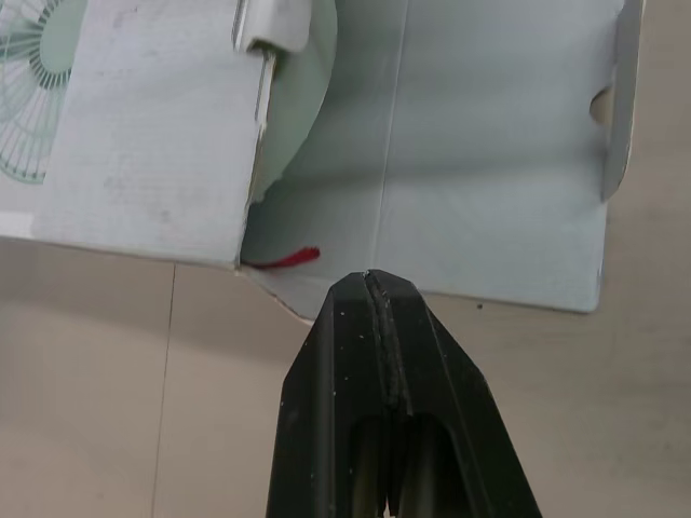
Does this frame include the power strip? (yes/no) No
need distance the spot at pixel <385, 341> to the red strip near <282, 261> Somewhere around 12.5 centimeters.
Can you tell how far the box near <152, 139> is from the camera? 11.7 centimeters from the camera.
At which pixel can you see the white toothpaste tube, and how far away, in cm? I don't see a white toothpaste tube.
